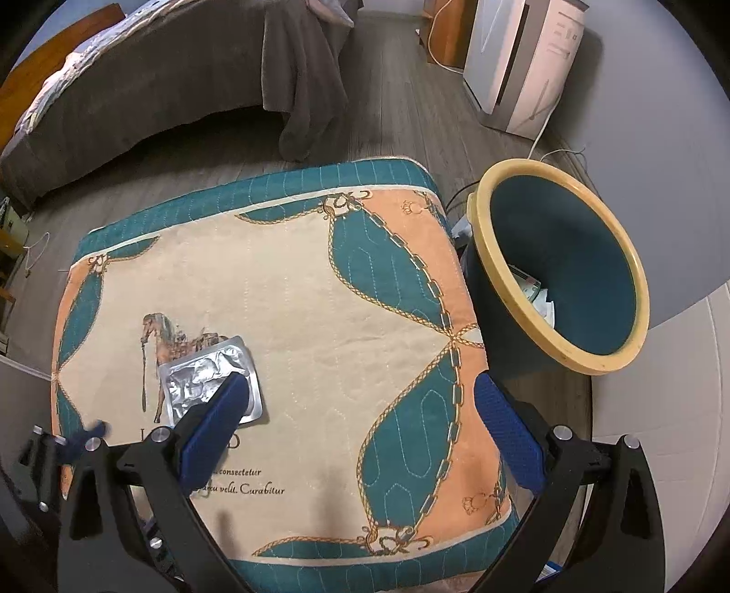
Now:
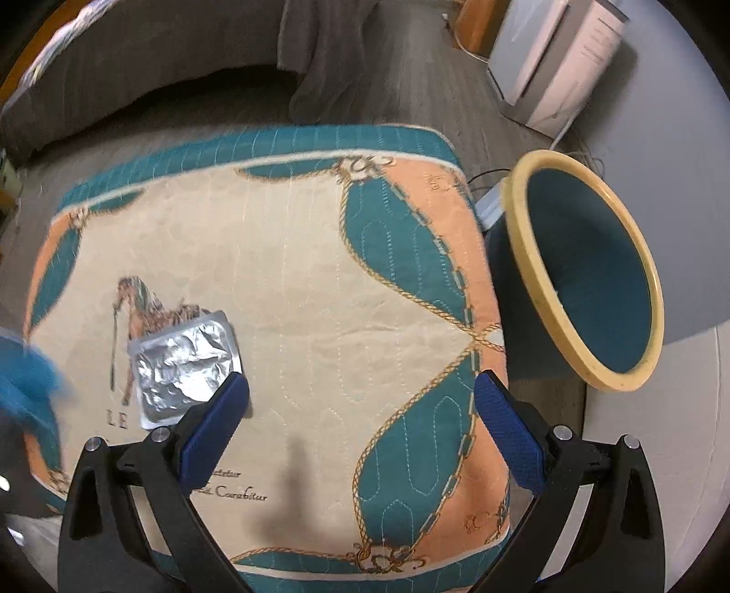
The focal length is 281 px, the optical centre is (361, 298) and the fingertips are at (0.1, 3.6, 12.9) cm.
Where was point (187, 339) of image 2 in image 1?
[211, 361]
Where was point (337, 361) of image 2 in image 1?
[336, 367]
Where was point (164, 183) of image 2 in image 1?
[175, 230]
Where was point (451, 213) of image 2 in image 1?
[424, 232]
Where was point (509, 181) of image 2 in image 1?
[474, 195]
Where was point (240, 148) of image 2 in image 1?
[238, 196]
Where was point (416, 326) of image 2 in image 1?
[399, 333]
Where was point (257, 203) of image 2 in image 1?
[258, 243]
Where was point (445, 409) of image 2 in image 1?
[431, 401]
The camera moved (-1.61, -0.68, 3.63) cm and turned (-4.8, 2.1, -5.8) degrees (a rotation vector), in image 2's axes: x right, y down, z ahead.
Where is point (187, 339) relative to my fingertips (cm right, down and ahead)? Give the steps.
In image 1: (211, 361)
Lens distortion: significant, but it mostly cancels in the depth
Without the rotation = (211, 361) rotated by (4.8, -2.1, 5.8) degrees = (195, 322)
Disparity in y = 322 - 339 = -17 px
Pixels from centre = 322 - 298 = 24 px
Depth = (focal length * move down - pixels from centre * move ahead) / disparity = (281 * (-0.68) - 24 * 3.63) / (-17) = (-191.08 - 87.12) / (-17) = -278.2 / (-17) = 16.4 cm
Right of the camera ≈ -11.8 cm
Down from the camera ≈ 2.8 cm
Offset = (right, down, depth) - fingertips = (-11.8, 2.8, 16.4) - (0.1, 3.6, 12.9) = (-11.9, -0.8, 3.5) cm
If I closed now, would that point be between the fingertips? no
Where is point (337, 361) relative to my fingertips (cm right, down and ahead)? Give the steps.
In image 1: (336, 367)
Lens distortion: too large to triangulate
Depth by eye ≈ 17.2 cm
Right of the camera = (x - centre x) * depth / focal length = (337 - 361) * 17.2 / 281 = -1.5 cm
Down from the camera = (y - centre y) * depth / focal length = (361 - 298) * 17.2 / 281 = 3.9 cm
Offset = (right, down, depth) - fingertips = (-1.5, 3.9, 17.2) - (0.1, 3.6, 12.9) = (-1.6, 0.3, 4.3) cm
If I closed now, would that point be between the fingertips? no
